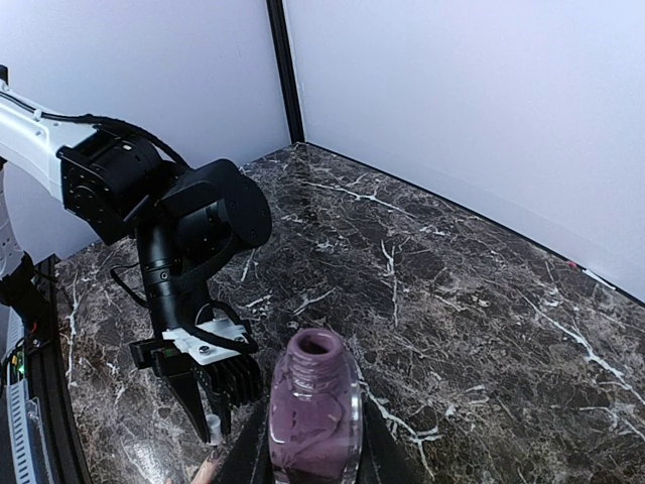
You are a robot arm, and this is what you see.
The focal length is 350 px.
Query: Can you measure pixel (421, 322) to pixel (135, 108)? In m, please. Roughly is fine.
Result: I'd say 0.72 m.
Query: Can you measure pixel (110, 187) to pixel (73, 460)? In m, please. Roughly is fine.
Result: I'd say 0.36 m.
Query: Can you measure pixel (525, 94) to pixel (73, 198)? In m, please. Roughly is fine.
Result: I'd say 0.58 m.
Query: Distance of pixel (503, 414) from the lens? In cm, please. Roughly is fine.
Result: 30 cm, roughly.
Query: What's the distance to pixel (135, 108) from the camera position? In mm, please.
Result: About 669 mm.
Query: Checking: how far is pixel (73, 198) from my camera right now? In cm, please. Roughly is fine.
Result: I'd estimate 23 cm.
